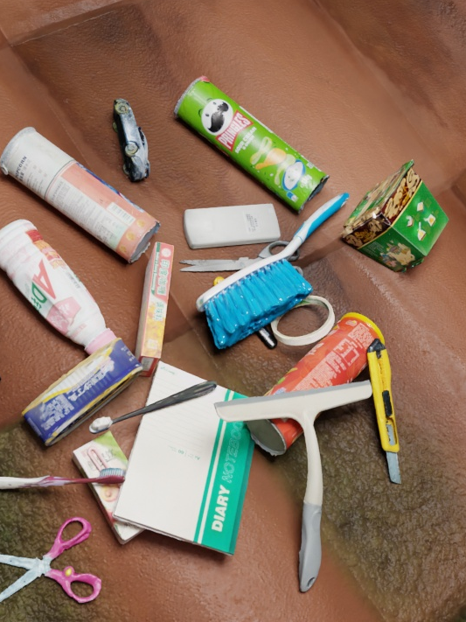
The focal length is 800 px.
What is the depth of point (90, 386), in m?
0.93
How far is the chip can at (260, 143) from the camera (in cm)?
116.1
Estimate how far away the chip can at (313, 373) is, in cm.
103.5
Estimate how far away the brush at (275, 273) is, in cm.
109.7
